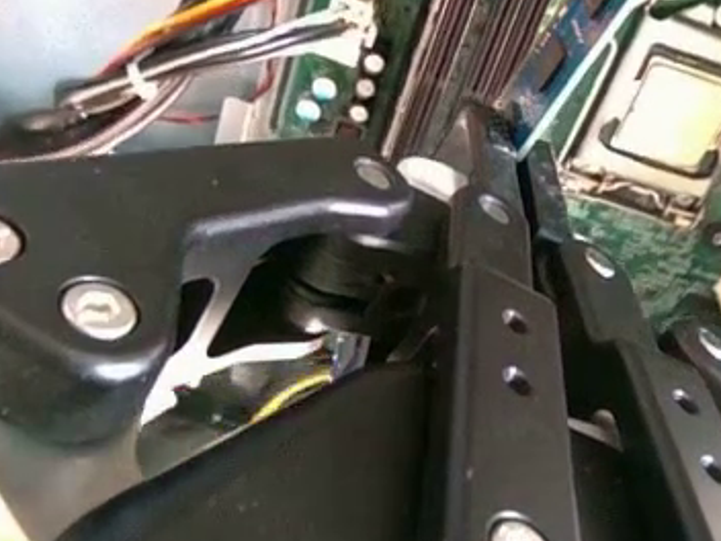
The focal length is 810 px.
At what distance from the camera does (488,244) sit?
11.4 centimetres

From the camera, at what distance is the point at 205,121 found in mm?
293

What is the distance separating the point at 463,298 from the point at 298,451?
0.029 m

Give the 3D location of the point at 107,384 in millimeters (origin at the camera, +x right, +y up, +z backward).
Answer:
(-21, -10, -71)

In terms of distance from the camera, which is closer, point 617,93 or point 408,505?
point 408,505

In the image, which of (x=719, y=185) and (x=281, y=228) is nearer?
(x=281, y=228)

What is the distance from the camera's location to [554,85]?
0.156 metres

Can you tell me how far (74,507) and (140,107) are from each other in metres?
0.166

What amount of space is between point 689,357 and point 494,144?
59 mm

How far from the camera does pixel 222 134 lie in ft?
0.932

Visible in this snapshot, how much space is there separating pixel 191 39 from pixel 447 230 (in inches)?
4.65

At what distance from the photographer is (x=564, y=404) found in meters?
0.085

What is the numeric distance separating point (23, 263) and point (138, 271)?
0.010 meters

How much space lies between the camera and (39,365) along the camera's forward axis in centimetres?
7.1

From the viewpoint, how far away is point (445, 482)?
0.070 m

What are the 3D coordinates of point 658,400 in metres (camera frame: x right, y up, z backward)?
(0.034, -0.015, -0.090)

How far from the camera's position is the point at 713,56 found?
23.3cm

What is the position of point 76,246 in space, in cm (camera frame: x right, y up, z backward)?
(-2.7, 0.2, -8.1)

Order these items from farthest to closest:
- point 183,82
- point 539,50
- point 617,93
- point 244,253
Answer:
point 617,93 → point 183,82 → point 539,50 → point 244,253

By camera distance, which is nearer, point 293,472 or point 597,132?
point 293,472

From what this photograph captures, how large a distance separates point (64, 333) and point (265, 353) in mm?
41

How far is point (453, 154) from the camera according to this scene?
5.94 inches

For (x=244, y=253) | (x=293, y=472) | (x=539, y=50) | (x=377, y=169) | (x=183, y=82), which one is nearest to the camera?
(x=293, y=472)
